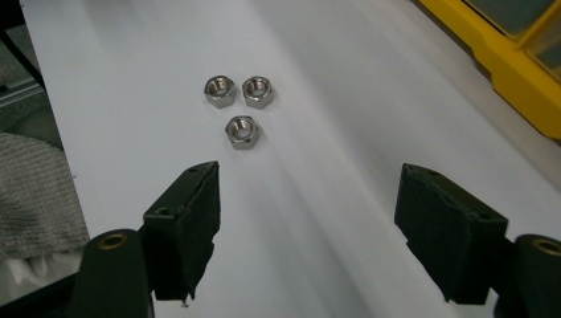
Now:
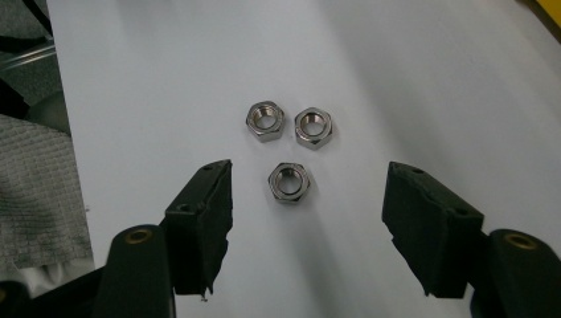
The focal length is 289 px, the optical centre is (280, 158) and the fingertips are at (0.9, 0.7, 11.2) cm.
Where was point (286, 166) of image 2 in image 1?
[238, 118]
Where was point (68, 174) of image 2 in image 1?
[48, 178]
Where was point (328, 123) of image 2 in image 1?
[268, 85]
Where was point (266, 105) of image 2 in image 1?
[219, 79]
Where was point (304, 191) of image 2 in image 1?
[255, 134]
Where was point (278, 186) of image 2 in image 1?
[233, 132]
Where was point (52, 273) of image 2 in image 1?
[36, 267]
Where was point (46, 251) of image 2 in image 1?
[32, 244]
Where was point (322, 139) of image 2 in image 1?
[264, 97]
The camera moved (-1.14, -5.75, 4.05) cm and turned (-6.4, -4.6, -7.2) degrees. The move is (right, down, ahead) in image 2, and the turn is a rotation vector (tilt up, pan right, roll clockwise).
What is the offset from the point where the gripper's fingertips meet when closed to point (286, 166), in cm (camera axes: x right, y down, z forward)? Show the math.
Same point in image 1: (238, 118)
Lens distortion: small
Without the rotation = (238, 118) rotated by (6.4, 4.6, 7.2) degrees = (268, 81)
Parallax in y = 81 - 166 = -85 px
Pixels from centre = 81 - 158 = -77 px
Depth = (focal length × move down - pixels from centre × move ahead) / parallax = (289 × (-5.75) - (-77) × 4.05) / (-85) = (-1661.75 - (-311.85)) / (-85) = -1349.9 / (-85) = 15.9 cm
Right of the camera = (x - centre x) × depth / focal length = (286 - 280) × 15.9 / 289 = 0.3 cm
Down from the camera = (y - centre y) × depth / focal length = (166 - 158) × 15.9 / 289 = 0.4 cm
Offset = (right, down, depth) - fingertips = (0.3, 0.4, 15.9) - (0.9, 0.7, 11.2) = (-0.6, -0.3, 4.7) cm
Between the fingers? no
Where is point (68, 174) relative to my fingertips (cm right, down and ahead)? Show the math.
Same point in image 1: (48, 178)
Lens distortion: small
Without the rotation = (48, 178) rotated by (6.4, 4.6, 7.2) degrees = (84, 119)
Parallax in y = 119 - 174 = -55 px
Pixels from centre = 119 - 158 = -39 px
Depth = (focal length × move down - pixels from centre × move ahead) / parallax = (289 × (-5.75) - (-39) × 4.05) / (-55) = (-1661.75 - (-157.95)) / (-55) = -1503.8 / (-55) = 27.3 cm
Right of the camera ≈ -20.3 cm
Down from the camera ≈ 1.5 cm
Offset = (right, down, depth) - fingertips = (-20.3, 1.5, 27.3) - (0.9, 0.7, 11.2) = (-21.2, 0.8, 16.1) cm
Between the fingers? no
